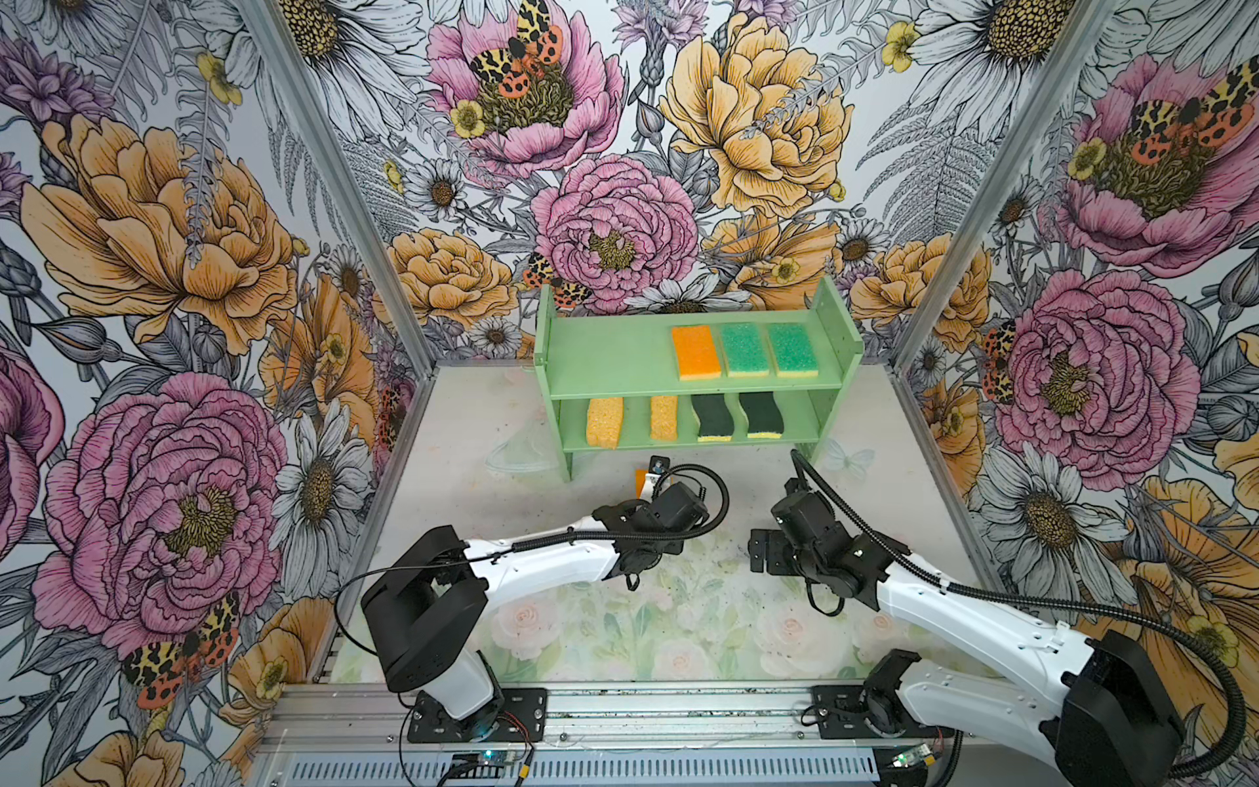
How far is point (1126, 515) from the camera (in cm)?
70.0
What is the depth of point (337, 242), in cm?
93.3
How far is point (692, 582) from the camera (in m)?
0.891
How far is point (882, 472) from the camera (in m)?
1.039
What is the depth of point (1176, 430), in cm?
63.7
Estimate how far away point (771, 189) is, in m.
0.963
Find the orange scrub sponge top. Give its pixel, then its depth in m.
(698, 359), 0.842 m
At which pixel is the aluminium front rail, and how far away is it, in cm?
(613, 714), 76.5 cm
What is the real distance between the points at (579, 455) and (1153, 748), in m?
0.882
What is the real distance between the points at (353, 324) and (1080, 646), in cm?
116.0
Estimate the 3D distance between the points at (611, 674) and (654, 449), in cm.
37.9
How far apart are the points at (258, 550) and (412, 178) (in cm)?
68.5
